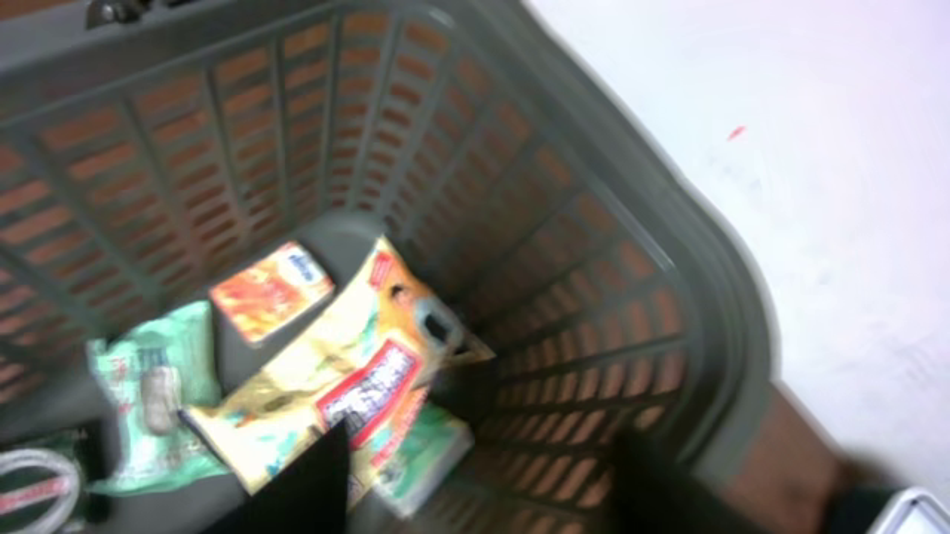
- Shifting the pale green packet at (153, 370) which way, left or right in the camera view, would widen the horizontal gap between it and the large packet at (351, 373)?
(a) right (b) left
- b
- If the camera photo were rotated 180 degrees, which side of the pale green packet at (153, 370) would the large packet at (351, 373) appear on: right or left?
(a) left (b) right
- a
